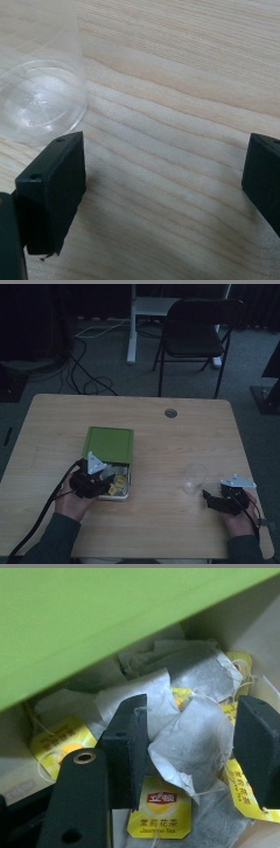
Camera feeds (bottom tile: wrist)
Input: Camera distance of the spot at column 40, row 578, in mm?
Output: 103mm
Input: Now find how far the crumpled tea bag at pixel column 187, row 737 is from the green lid at pixel column 68, row 621. Answer in mm.
Output: 67mm
Input: What's the distance from my viewpoint to the crumpled tea bag at pixel column 187, row 737, in mm?
Output: 113mm
